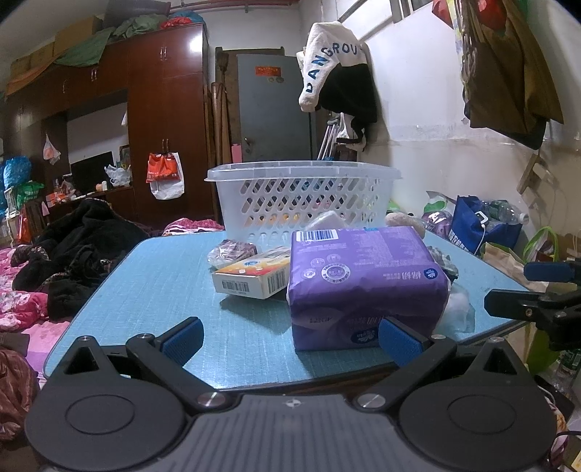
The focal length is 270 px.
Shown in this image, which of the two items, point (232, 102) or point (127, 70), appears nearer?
point (127, 70)

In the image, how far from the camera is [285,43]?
2.422 metres

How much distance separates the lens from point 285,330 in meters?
0.244

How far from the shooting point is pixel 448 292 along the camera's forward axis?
18.1 cm

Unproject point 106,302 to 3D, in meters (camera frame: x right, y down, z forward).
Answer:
(-0.230, 0.054, 0.278)

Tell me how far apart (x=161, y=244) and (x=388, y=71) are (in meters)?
1.441

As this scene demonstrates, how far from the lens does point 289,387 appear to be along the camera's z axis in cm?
18.1

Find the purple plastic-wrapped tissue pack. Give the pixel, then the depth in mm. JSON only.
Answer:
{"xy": [363, 287], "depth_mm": 183}

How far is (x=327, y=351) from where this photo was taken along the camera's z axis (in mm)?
215

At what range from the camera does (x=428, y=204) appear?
3.493ft

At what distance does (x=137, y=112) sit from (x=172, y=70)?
0.513 metres

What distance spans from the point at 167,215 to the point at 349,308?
2.592m

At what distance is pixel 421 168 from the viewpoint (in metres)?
1.116

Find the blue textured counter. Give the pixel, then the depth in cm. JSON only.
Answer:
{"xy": [153, 276], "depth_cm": 34.6}

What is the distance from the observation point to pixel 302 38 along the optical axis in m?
2.335

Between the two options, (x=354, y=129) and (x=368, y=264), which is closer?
(x=368, y=264)

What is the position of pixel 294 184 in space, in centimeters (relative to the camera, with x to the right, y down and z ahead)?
(0.4, -9.9, 35.5)

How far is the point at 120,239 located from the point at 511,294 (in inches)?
56.94

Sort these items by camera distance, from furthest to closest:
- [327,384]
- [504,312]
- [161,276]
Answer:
1. [161,276]
2. [327,384]
3. [504,312]

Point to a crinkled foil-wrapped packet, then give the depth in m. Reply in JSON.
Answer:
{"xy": [232, 250], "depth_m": 0.340}

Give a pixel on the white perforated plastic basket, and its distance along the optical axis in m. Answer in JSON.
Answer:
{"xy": [301, 199], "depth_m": 0.367}
